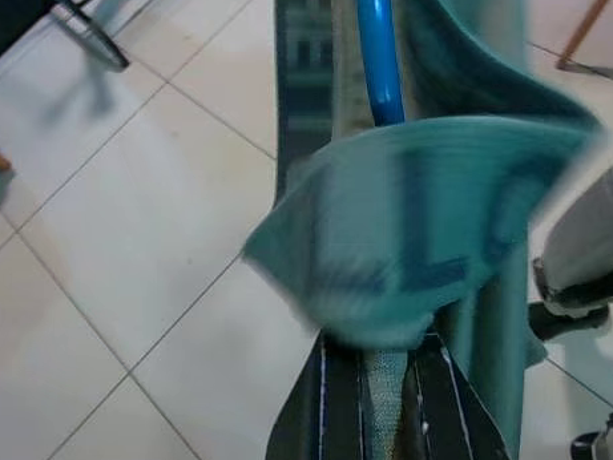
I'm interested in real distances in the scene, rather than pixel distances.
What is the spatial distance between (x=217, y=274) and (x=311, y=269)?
3.539ft

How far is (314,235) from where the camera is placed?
3.11 inches

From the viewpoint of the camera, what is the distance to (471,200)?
76 millimetres

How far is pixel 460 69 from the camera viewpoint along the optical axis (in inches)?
3.70

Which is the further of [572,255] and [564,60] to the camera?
[564,60]

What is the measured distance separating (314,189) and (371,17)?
3.6 cm

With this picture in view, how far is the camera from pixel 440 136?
0.233ft

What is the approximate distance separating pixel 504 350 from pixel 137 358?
109.9cm

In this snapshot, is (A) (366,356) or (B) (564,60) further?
(B) (564,60)

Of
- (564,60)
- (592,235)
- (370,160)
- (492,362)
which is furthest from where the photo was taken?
(564,60)

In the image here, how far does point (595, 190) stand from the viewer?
20.05 inches

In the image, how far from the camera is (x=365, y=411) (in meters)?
0.07

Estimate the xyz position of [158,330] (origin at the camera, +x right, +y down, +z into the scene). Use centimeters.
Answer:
(-30.3, 20.7, 112.4)

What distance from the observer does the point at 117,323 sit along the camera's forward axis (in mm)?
1159

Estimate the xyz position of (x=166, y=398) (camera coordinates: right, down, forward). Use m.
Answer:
(-0.270, 0.326, 1.052)

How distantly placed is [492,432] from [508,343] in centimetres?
4.1

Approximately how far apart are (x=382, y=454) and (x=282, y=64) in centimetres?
12.4

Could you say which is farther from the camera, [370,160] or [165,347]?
[165,347]

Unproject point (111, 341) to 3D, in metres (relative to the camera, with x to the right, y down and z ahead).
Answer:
(-0.408, 0.233, 1.145)

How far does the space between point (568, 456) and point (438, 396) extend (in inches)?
35.33

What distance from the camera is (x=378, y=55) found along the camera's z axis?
0.09 metres

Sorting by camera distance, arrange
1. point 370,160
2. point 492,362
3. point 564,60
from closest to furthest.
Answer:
point 370,160, point 492,362, point 564,60

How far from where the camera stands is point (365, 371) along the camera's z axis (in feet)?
0.26
